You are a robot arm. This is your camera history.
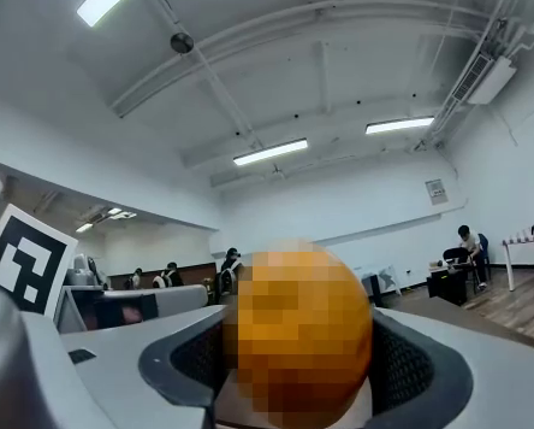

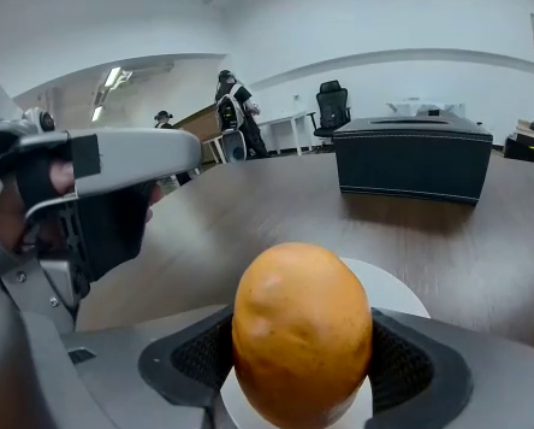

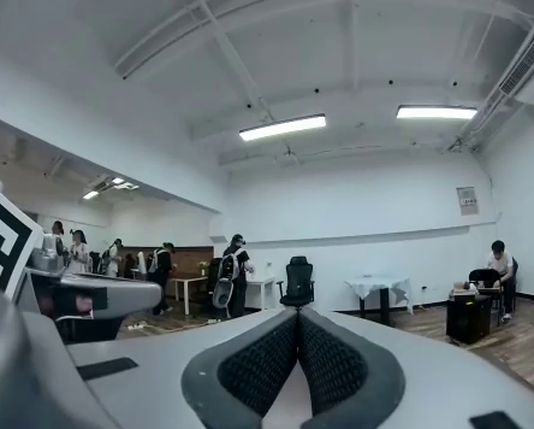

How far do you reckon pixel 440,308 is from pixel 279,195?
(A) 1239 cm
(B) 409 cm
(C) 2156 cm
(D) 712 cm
(B) 409 cm
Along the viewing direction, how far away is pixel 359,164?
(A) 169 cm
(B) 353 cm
(B) 353 cm
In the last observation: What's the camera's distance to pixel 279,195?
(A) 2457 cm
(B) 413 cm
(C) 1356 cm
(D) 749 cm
(B) 413 cm
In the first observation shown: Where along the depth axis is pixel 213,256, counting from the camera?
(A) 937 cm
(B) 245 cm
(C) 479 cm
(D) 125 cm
(C) 479 cm
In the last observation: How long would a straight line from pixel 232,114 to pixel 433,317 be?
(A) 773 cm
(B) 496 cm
(B) 496 cm
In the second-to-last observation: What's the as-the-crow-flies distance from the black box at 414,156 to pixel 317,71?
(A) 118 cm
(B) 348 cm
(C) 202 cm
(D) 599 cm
(B) 348 cm
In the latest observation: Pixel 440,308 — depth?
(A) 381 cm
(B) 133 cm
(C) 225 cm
(C) 225 cm
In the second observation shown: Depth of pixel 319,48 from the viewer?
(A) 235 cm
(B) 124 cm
(A) 235 cm
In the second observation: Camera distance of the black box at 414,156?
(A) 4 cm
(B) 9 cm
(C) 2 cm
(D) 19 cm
(D) 19 cm
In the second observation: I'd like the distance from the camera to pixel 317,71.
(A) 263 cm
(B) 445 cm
(A) 263 cm
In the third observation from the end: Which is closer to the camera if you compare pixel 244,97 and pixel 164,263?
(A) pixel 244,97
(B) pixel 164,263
(A) pixel 244,97
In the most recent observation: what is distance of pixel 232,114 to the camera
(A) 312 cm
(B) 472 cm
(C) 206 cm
(A) 312 cm
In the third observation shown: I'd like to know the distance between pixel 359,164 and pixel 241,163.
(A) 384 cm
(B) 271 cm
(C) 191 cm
(B) 271 cm
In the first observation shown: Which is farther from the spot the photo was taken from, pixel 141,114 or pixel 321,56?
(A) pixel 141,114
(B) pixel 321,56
(A) pixel 141,114
